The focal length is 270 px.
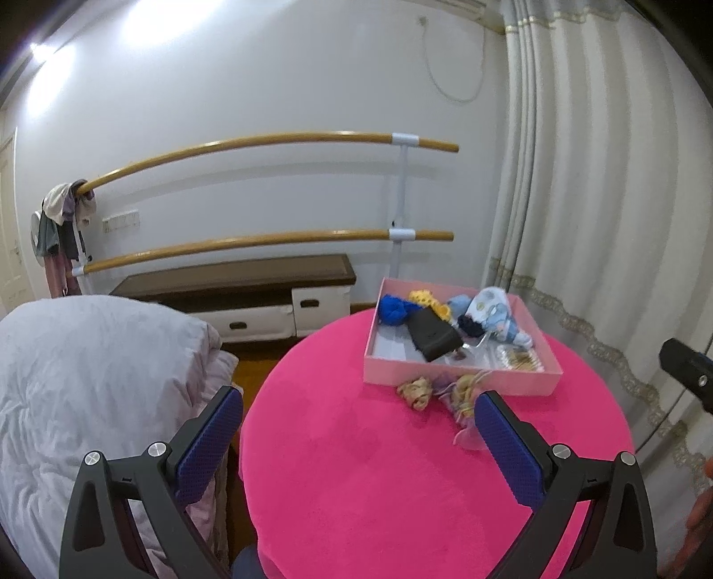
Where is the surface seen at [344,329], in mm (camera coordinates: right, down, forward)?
(-19, 33, 471)

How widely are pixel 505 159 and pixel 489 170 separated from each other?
0.160 metres

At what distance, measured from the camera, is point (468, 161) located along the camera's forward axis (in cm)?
139.2

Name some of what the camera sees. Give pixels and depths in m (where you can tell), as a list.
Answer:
- pink box [423, 370]: 0.346 m
- tan scrunchie [414, 392]: 0.328 m
- low cabinet [249, 289]: 1.233 m
- grey duvet [89, 379]
- round pink table [379, 481]: 0.243 m

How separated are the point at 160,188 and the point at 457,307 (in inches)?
63.07

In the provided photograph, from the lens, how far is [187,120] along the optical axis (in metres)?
0.999

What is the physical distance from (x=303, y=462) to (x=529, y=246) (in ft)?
4.799

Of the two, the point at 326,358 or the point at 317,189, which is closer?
the point at 326,358

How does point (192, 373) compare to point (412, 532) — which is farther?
point (192, 373)

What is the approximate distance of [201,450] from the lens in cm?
7.2

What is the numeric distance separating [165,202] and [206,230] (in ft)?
1.032

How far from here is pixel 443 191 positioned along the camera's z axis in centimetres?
148.3

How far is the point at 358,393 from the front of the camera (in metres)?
0.351

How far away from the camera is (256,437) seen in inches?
11.22

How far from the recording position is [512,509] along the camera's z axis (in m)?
0.195

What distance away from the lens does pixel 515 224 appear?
4.196ft

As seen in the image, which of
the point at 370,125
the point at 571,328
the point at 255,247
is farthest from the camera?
the point at 255,247

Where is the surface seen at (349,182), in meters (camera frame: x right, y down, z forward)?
(-0.035, -0.682, 1.384)
